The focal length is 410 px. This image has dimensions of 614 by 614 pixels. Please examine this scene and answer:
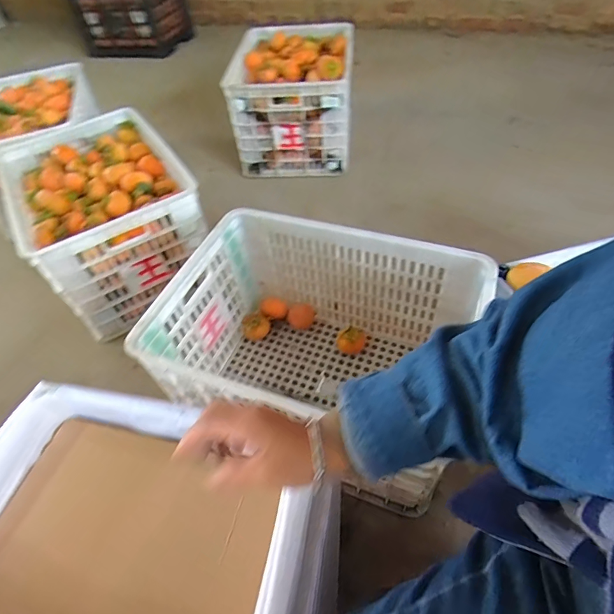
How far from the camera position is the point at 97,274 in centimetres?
81.2

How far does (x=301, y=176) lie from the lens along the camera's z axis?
1.224 m

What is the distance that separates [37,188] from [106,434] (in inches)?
24.22

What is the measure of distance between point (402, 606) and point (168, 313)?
48.8 centimetres

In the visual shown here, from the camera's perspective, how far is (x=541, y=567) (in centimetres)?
34.1

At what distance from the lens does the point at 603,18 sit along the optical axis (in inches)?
71.25

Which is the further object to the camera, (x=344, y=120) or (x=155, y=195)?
(x=344, y=120)

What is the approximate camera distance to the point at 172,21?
1.765 m

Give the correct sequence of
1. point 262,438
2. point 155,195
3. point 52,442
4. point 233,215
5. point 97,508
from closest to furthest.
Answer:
point 262,438
point 97,508
point 52,442
point 233,215
point 155,195

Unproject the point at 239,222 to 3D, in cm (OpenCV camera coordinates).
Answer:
(-12.2, -15.3, 74.8)

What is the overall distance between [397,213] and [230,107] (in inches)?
21.67

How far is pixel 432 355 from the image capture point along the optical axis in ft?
1.137

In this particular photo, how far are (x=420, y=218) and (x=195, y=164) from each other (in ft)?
2.296

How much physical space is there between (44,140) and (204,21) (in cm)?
151.2

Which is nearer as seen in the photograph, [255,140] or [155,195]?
[155,195]

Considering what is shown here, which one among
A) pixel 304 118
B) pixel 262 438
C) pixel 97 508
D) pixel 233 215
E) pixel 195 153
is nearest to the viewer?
pixel 262 438

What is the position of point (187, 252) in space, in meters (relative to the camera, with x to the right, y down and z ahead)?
(-0.256, -0.117, 0.886)

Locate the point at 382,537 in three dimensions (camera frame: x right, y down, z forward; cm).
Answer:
(11.9, 36.4, 65.1)

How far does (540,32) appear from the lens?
1.707 m

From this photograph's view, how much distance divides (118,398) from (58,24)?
204.9 cm

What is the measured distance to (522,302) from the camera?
0.949 ft

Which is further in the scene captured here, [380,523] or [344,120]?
[344,120]

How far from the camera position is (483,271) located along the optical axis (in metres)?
0.643
